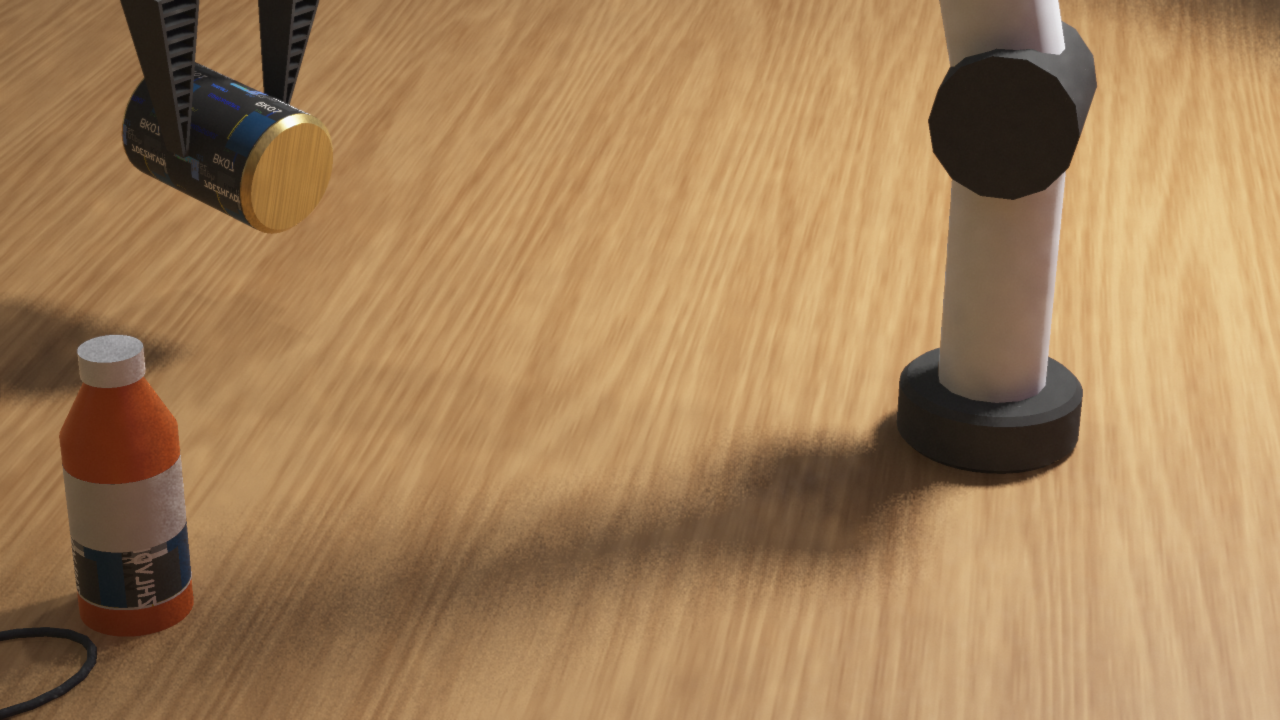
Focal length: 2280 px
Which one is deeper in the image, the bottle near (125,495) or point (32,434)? Checking point (32,434) against the bottle near (125,495), the farther from the camera turns out to be point (32,434).
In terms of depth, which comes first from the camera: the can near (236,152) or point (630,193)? Weighing the can near (236,152) against point (630,193) for camera distance, the nearer is the can near (236,152).
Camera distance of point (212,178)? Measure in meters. Seen from the camera, point (212,178) lies at a depth of 1.32 meters.
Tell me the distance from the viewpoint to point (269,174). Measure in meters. Looking through the camera, point (269,174) is about 1.31 meters away.
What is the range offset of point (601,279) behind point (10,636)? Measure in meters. With point (10,636) set to zero depth, point (601,279) sits at 0.39 meters.
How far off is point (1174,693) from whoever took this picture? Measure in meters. The estimated depth of point (1174,693) from the camera is 1.06 meters.
